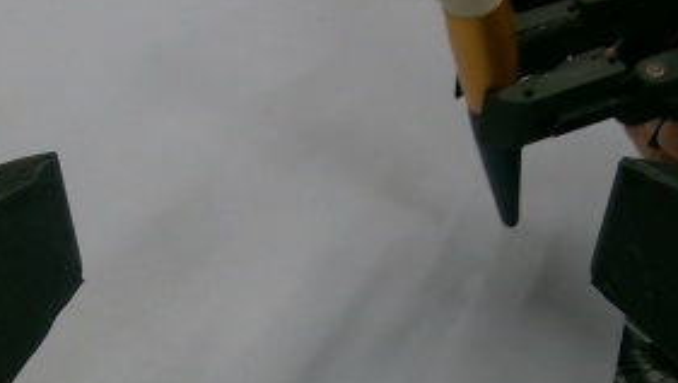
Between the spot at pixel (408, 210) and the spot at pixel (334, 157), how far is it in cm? 4.9
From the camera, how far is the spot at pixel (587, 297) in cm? 30.7
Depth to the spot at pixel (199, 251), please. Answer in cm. 21.1
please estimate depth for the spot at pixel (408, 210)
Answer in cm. 28.0
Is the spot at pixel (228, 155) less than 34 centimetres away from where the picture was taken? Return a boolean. True
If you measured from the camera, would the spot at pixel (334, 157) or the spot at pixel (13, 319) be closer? spot at pixel (13, 319)
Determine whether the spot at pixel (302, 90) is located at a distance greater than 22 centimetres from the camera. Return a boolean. True
